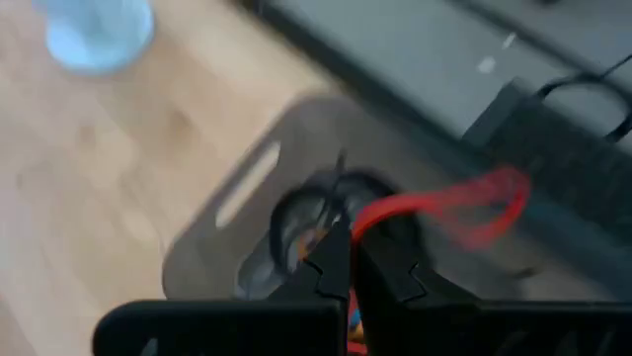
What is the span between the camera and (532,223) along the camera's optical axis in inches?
8.63

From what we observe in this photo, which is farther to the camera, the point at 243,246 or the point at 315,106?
the point at 243,246

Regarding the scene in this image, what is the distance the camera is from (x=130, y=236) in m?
0.24

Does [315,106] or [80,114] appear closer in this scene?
[315,106]

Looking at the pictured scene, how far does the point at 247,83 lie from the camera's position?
11.18 inches

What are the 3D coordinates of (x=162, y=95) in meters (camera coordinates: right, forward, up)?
(-0.140, 0.286, 0.076)

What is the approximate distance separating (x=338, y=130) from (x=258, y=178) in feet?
0.32

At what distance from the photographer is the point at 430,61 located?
126.1 cm

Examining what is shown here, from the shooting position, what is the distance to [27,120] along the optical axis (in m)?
0.29

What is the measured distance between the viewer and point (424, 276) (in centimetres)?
6.7

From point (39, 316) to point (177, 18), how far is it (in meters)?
0.28

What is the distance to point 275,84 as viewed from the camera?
281 mm

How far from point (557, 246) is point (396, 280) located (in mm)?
207

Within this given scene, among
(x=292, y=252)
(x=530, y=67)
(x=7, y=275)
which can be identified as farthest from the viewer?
(x=530, y=67)

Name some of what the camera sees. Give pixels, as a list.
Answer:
- red rubber band [445,207]

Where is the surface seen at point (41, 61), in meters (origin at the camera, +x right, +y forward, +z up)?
(-0.271, 0.310, 0.116)

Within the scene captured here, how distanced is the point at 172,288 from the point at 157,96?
201 millimetres

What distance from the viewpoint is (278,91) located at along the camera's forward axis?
27.9 centimetres
